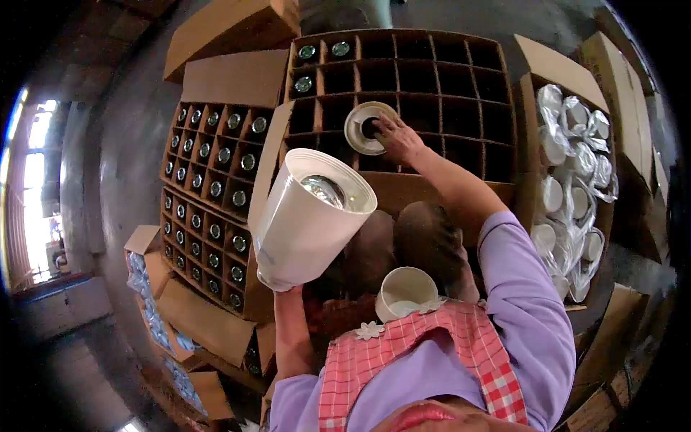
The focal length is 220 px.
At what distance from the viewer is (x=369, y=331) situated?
28.3cm

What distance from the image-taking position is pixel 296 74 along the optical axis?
57.3cm

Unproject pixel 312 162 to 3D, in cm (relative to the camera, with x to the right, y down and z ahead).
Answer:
(-4.3, -7.9, 31.4)

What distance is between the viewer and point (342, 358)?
0.849 feet

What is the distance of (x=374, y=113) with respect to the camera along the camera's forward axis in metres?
0.501

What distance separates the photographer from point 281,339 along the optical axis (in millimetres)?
368

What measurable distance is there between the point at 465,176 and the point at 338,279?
0.315 m

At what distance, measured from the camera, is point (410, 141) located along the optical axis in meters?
0.425

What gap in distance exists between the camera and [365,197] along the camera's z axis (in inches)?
12.97

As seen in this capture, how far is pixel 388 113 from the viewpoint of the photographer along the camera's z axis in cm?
48.1

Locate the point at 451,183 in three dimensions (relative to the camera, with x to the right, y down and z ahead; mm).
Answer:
(194, -61, 362)

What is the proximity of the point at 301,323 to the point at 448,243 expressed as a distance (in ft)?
1.031

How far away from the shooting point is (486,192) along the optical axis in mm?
317

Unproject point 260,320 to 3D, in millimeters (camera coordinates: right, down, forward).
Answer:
(-289, 364, 697)
